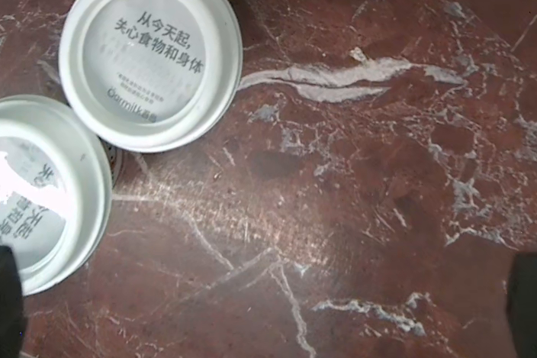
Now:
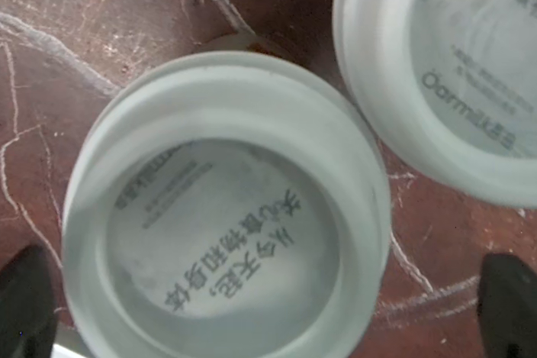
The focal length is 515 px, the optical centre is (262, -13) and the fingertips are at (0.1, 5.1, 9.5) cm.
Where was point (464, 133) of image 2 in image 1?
[128, 118]
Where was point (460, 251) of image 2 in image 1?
[246, 235]
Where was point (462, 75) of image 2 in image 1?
[123, 87]
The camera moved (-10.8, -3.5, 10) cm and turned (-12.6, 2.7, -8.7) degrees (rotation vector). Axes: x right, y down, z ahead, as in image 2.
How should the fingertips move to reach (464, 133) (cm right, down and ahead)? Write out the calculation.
Same point in image 1: (128, 118)
Lens distortion: small
Corrected for the turn = (128, 118) rotated by (12.6, -2.7, 8.7) degrees = (96, -20)
Shift in x = 96 − 464 = -368 px
Pixels from centre = 96 − 262 = -166 px
Depth = (focal length × move right − pixels from centre × move ahead) / shift = (515 × (-10.8) − (-166) × 10) / (-368) = (-5562 − (-1660)) / (-368) = -3902 / (-368) = 10.6 cm
Right of the camera ≈ 4.2 cm
Down from the camera ≈ 2.8 cm
Offset = (right, down, depth) − fingertips = (4.2, 2.8, 10.6) − (0.1, 5.1, 9.5) = (4.1, -2.3, 1.1) cm
Is that point where the fingertips would close? no
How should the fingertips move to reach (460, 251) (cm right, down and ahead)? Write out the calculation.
Same point in image 1: (246, 235)
Lens distortion: small
Corrected for the turn = (246, 235) rotated by (12.6, -2.7, 8.7) degrees = (197, 102)
Shift in x = 197 − 460 = -263 px
Pixels from centre = 197 − 262 = -65 px
Depth = (focal length × move right − pixels from centre × move ahead) / shift = (515 × (-10.8) − (-65) × 10) / (-263) = (-5562 − (-650)) / (-263) = -4912 / (-263) = 18.7 cm
Right of the camera ≈ 7.2 cm
Down from the camera ≈ 9.0 cm
Offset = (right, down, depth) − fingertips = (7.2, 9.0, 18.7) − (0.1, 5.1, 9.5) = (7.1, 3.9, 9.2) cm
Is that point where the fingertips would close? no
